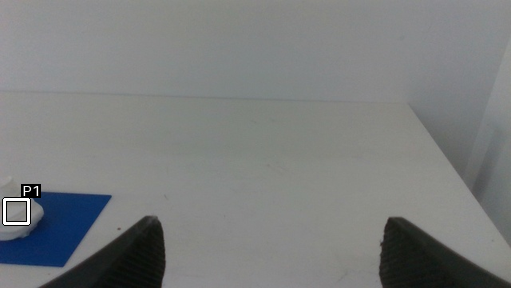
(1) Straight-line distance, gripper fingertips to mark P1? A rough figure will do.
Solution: 31 cm
